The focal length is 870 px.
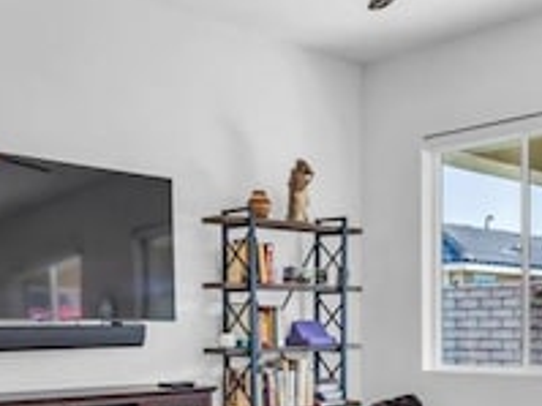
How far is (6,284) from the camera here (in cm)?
449

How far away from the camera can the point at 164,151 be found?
5559mm

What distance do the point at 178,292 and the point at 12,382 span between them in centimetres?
118

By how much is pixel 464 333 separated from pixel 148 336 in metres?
2.19

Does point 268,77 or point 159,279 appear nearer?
point 159,279

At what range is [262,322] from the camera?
18.4 ft

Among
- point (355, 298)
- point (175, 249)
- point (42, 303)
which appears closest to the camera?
point (42, 303)

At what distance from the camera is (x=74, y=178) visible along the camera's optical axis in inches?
190

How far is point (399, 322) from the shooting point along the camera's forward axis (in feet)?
20.4

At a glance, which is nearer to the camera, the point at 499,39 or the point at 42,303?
the point at 42,303

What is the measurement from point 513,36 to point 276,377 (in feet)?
8.86

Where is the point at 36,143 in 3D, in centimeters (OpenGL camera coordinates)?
(-126, 31, -505)

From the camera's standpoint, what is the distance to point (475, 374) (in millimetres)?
5700

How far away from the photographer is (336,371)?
6.05 metres

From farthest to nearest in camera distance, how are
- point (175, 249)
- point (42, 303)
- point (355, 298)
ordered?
1. point (355, 298)
2. point (175, 249)
3. point (42, 303)

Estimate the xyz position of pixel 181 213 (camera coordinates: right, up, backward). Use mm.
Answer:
(-543, -85, -5590)

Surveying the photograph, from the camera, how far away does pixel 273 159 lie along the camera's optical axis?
6104 mm

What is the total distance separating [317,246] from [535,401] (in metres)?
1.86

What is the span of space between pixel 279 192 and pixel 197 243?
769 mm

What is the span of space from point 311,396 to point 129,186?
1.84 meters

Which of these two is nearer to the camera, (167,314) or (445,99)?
(167,314)

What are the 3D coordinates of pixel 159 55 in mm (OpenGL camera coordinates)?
(-658, 876, -5615)

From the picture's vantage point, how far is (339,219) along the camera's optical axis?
6.04 m
